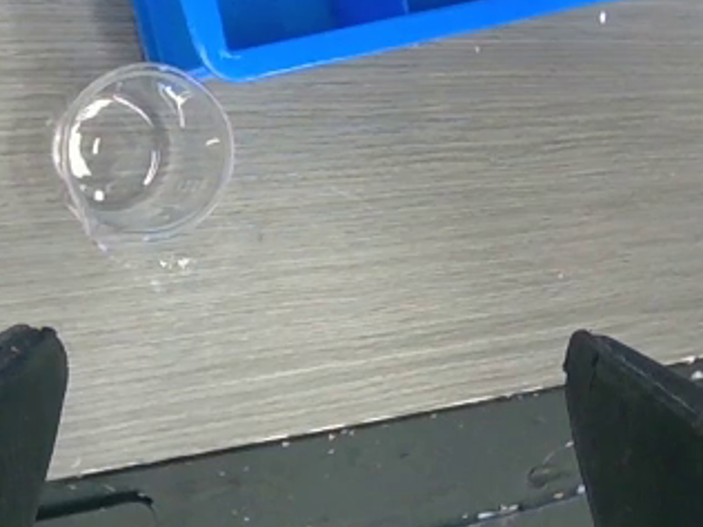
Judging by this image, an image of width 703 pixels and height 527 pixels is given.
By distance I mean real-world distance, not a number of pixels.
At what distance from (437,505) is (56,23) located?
283 mm

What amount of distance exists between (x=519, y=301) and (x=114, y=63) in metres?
0.23

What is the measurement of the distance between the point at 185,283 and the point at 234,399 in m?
0.06

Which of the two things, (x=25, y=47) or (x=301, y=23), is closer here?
(x=25, y=47)

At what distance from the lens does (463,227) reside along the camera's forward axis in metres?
0.42

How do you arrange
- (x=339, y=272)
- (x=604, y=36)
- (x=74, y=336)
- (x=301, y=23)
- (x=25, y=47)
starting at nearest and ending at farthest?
(x=25, y=47)
(x=74, y=336)
(x=301, y=23)
(x=339, y=272)
(x=604, y=36)

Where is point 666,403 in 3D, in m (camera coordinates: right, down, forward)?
(0.038, 0.017, 0.108)

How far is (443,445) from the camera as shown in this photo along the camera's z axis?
1.420ft

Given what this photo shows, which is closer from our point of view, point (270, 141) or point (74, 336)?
point (74, 336)

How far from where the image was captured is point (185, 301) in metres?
0.36

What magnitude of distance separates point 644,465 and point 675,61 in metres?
0.41

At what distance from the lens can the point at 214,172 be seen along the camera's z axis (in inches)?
14.15

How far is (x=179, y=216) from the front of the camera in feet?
1.17

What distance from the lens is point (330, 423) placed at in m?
0.40

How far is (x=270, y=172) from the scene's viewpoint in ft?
1.23

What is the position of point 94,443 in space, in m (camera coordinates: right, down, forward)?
(-0.104, 0.073, 0.353)

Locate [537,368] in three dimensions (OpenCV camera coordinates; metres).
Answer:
(0.095, 0.053, 0.453)

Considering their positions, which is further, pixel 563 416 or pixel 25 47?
pixel 563 416

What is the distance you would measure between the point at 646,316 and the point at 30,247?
12.82 inches

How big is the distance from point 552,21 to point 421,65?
80 millimetres

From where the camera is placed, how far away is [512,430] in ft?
1.48

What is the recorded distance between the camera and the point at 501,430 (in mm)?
448

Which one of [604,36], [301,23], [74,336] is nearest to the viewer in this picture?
[74,336]
